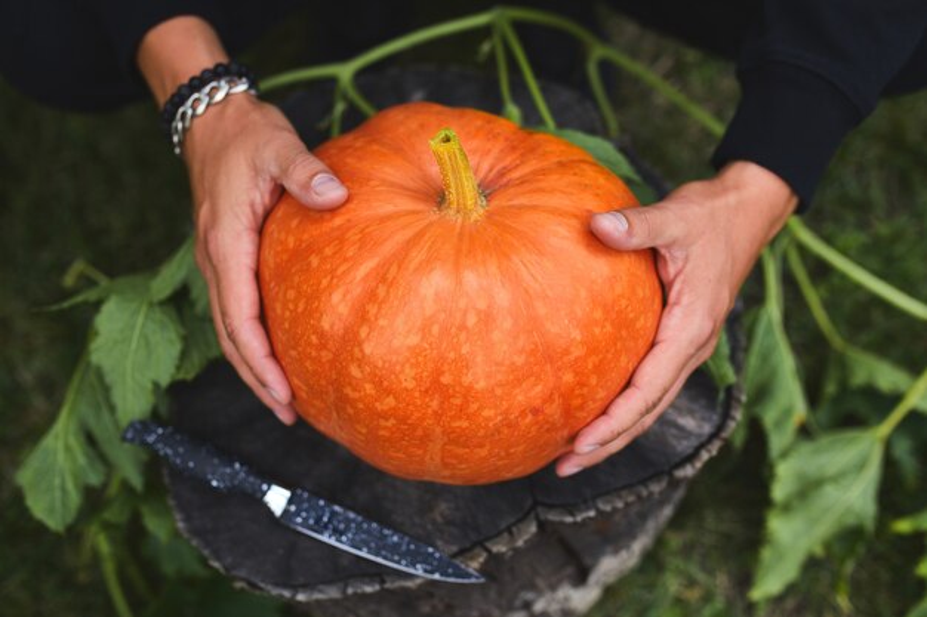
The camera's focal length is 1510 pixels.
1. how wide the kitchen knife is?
Measured across, the kitchen knife comes to 23 mm.
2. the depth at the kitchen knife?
From the viewpoint of this photo, the kitchen knife is 909 mm away.
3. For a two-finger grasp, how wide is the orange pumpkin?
The breadth of the orange pumpkin is about 217 mm.
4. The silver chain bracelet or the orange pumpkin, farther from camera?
Of the silver chain bracelet and the orange pumpkin, the more remote from the camera is the silver chain bracelet.
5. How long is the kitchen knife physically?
The actual length of the kitchen knife is close to 232 mm.
